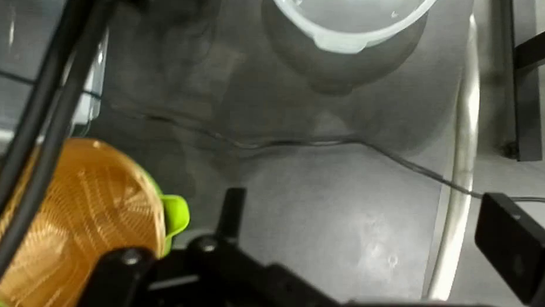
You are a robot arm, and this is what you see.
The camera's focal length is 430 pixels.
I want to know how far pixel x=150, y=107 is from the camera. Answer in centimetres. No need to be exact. approximately 50 centimetres
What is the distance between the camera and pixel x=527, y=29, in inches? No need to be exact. approximately 49 inches
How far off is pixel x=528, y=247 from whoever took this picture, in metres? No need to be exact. approximately 0.13 metres
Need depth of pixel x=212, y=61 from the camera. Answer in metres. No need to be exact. approximately 0.50 metres
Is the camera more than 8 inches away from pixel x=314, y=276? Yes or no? yes
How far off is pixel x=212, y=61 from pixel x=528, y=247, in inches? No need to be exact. approximately 16 inches
